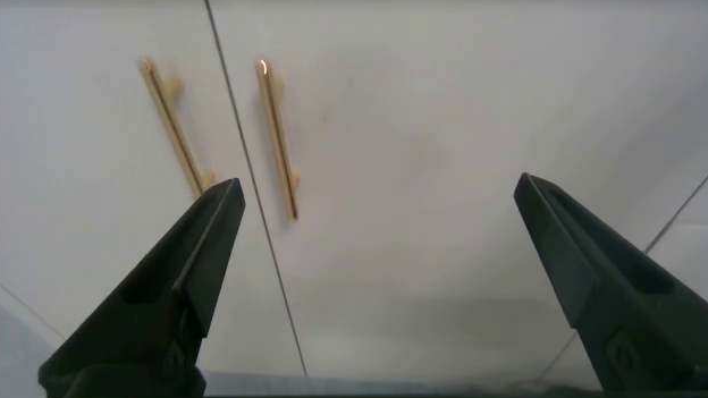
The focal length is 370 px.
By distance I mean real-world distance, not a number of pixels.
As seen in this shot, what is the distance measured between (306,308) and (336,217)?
7.70 inches

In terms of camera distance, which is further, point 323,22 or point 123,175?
point 123,175

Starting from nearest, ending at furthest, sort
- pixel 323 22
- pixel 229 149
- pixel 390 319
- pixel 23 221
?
pixel 323 22 < pixel 229 149 < pixel 23 221 < pixel 390 319

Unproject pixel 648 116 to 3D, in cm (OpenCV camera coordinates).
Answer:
(22.8, -6.4, 28.5)

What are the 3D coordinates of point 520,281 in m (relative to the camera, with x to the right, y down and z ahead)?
(0.200, 0.100, 0.443)

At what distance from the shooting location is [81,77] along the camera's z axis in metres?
0.279

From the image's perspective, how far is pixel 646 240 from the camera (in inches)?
15.08

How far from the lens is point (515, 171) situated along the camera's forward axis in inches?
12.84

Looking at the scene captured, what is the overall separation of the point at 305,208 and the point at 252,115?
0.110 metres

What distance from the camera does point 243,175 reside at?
344 millimetres

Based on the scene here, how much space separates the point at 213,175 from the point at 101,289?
0.298 metres

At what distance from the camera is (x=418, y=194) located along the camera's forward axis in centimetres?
35.0

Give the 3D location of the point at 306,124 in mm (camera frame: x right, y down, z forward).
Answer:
(-38, -61, 302)

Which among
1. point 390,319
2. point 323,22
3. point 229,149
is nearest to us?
point 323,22

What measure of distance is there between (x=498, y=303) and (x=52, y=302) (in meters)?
0.619

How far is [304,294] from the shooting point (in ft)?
1.592

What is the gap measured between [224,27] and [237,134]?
0.286 feet

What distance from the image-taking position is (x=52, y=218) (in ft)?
1.295

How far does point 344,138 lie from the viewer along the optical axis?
1.018ft

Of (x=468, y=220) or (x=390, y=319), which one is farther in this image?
(x=390, y=319)

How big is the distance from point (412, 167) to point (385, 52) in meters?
0.106

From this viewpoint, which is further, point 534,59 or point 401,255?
point 401,255

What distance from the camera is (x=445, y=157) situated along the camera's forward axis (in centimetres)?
31.9
